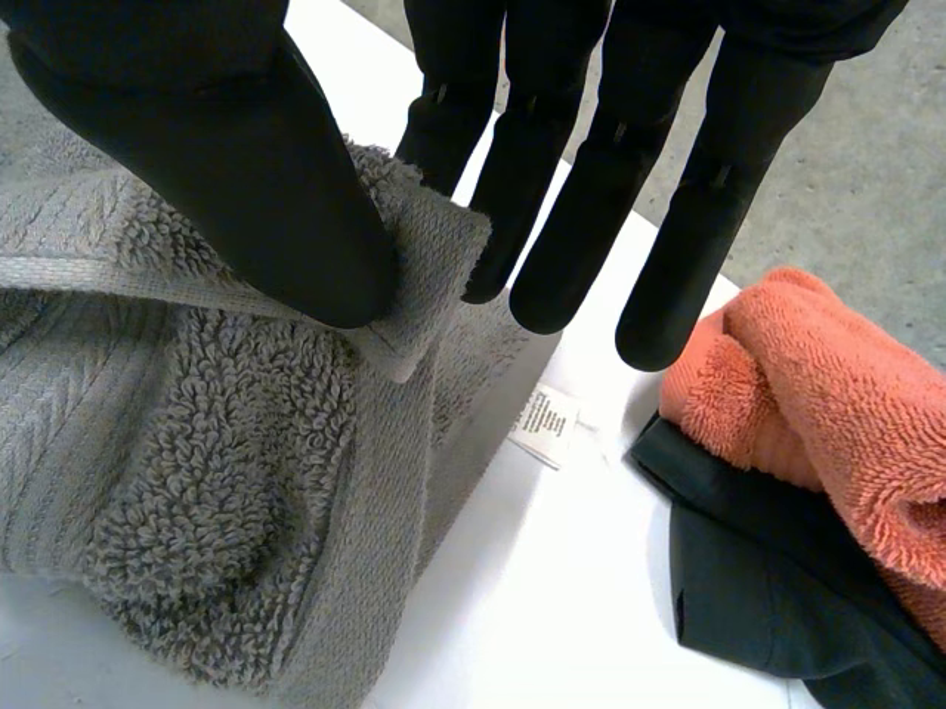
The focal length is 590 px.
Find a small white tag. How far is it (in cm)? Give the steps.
Location: (543, 429)
Opposite edges: (522, 410), (571, 437)
Apparent span = sqrt((571 - 522)**2 + (437 - 410)**2) = 56 px
Real span ~ 2.6 cm
Depth = focal length * real span / apparent span = 590 * 2.6 / 56 = 27.4 cm
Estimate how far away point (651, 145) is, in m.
0.126
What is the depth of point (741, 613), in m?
0.207
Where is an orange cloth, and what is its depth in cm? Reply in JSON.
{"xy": [787, 384], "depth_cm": 20.6}
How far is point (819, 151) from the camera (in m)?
0.520
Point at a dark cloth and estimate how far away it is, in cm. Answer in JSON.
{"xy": [779, 597], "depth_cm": 21.2}
